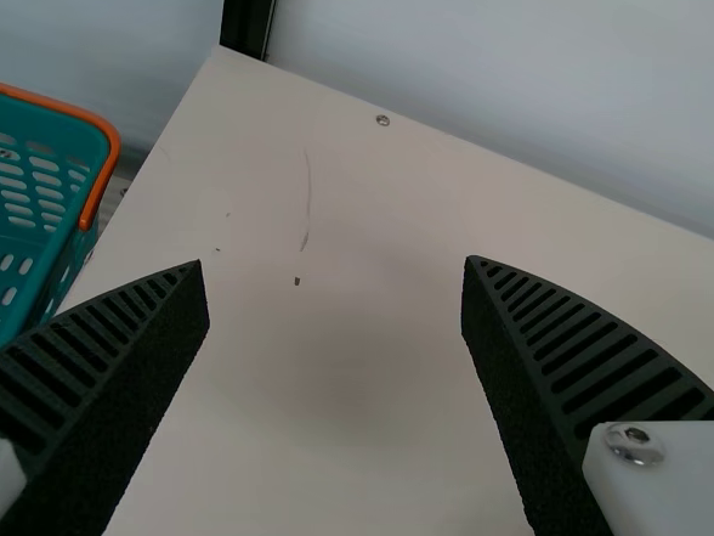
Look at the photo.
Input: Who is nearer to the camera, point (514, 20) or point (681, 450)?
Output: point (681, 450)
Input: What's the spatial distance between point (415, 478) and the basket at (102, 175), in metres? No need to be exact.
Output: 0.31m
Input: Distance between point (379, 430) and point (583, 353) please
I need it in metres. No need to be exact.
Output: 0.23m
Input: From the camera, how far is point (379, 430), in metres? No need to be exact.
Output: 0.30m
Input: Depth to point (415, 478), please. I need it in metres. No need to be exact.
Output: 0.29m
